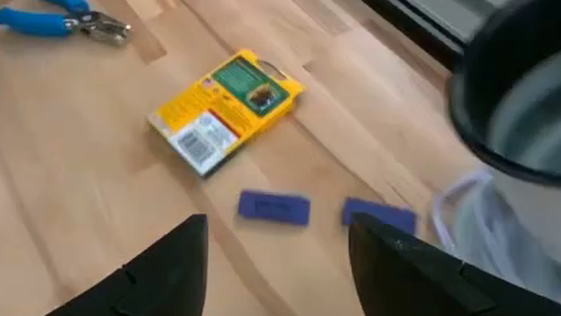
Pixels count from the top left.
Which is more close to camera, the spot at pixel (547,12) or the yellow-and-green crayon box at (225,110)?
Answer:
The spot at pixel (547,12).
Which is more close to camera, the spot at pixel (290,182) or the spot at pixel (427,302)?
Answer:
The spot at pixel (427,302).
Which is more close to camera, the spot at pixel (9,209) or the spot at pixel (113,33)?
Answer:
The spot at pixel (9,209).
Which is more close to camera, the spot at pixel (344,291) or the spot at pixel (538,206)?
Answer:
The spot at pixel (538,206).
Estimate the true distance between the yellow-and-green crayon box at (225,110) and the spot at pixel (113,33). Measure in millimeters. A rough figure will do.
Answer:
146 mm.
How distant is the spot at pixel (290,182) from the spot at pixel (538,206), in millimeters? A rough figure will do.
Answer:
173 mm.
